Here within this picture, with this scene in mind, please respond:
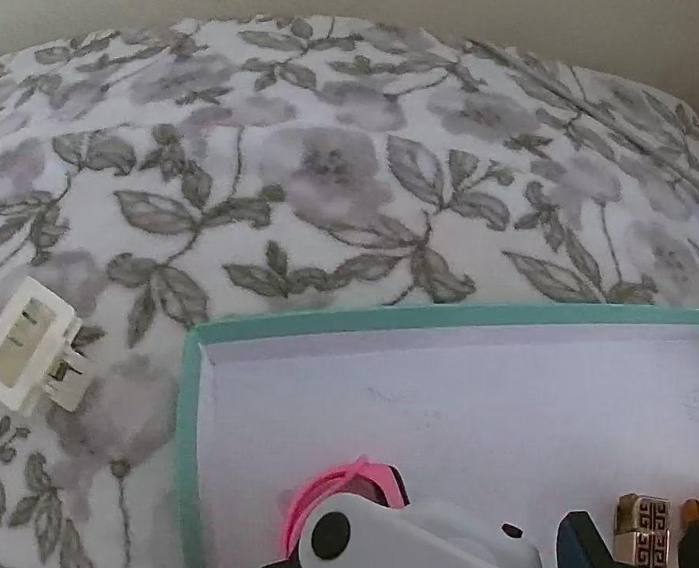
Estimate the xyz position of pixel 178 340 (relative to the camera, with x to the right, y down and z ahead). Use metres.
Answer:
(-0.076, 0.021, 0.204)

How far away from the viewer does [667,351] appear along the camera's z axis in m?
0.215

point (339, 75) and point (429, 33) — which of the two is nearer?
point (339, 75)

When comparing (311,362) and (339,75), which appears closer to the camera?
(311,362)

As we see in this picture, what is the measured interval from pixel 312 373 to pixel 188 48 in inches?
11.58

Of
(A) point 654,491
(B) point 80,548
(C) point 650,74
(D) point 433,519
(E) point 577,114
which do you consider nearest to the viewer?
(D) point 433,519

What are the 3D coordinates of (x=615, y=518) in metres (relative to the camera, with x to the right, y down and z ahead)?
(0.112, 0.097, 0.165)

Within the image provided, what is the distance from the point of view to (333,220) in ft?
0.804

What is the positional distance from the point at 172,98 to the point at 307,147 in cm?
11.9

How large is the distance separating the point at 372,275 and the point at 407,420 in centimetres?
7.2

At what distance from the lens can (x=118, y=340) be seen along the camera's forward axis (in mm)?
202

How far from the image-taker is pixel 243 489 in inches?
6.60

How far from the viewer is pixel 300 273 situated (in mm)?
225

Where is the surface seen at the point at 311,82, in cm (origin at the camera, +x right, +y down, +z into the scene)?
(-3.1, -13.9, 31.3)

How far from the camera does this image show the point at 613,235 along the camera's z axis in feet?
0.855

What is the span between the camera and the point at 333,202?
252 mm

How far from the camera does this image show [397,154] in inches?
10.33

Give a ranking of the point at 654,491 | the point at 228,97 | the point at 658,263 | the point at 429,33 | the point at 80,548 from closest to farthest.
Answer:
the point at 80,548 → the point at 654,491 → the point at 658,263 → the point at 228,97 → the point at 429,33

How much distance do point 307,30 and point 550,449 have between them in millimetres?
353

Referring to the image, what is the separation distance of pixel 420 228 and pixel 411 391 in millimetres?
91

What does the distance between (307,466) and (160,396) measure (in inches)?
2.77

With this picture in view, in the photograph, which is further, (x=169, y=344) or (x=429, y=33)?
(x=429, y=33)

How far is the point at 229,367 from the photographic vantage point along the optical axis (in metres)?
0.193
